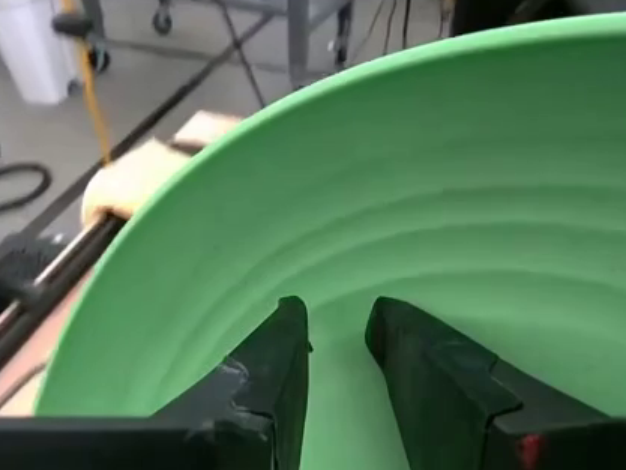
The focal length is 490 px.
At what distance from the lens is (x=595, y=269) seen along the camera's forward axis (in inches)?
3.50

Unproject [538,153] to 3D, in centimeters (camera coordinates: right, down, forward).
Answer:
(3.7, -1.3, 8.0)

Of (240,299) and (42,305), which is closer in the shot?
(240,299)

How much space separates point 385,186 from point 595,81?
3.8cm

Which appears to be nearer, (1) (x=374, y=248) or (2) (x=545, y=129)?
(2) (x=545, y=129)

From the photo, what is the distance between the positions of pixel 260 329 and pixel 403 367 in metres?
0.027

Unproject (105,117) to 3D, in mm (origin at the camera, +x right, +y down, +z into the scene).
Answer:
(-919, -518, 2134)

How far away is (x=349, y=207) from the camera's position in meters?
0.098

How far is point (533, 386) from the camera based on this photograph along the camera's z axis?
67 mm

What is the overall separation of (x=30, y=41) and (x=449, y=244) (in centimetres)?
254.8

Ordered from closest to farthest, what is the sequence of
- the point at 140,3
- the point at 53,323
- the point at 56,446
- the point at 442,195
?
the point at 56,446 → the point at 442,195 → the point at 53,323 → the point at 140,3

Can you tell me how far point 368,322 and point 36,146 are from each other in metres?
2.250

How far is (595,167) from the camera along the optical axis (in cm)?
7.9

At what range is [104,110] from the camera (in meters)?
2.175

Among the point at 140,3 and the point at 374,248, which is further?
the point at 140,3

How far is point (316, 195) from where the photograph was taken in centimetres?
9.6

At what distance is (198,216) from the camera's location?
0.097 meters

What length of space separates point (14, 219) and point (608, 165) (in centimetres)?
193.1

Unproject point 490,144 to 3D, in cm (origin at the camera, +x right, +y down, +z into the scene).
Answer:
(2.9, -1.5, 8.1)

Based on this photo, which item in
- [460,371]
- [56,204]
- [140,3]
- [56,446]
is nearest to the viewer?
[56,446]

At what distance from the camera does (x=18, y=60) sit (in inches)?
85.83

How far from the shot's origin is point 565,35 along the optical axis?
6.2 cm

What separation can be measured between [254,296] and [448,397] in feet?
0.175
